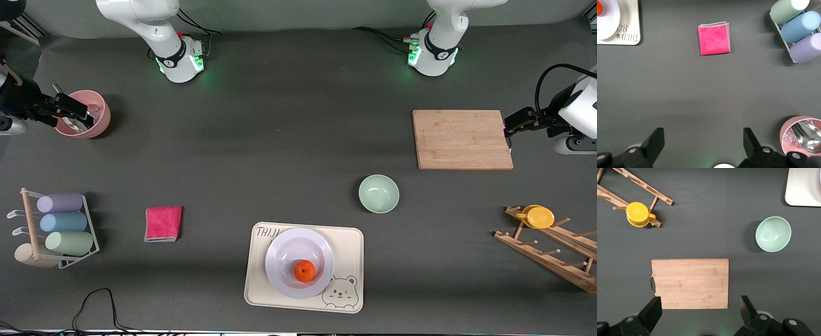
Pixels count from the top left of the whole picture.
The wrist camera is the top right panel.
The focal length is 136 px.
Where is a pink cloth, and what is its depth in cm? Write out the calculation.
Pixel: (714, 38)
Opposite edges: (699, 40), (730, 36)
Span in pixels = sqrt((730 - 699)^2 + (40 - 36)^2) = 31 px
Physical span ≈ 12.4 cm
Distance = focal length * physical span / span in pixels = 136 * 12.4 / 31 = 54.4 cm
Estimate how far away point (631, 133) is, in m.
0.683
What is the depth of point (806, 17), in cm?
37.7
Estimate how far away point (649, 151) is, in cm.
11.7
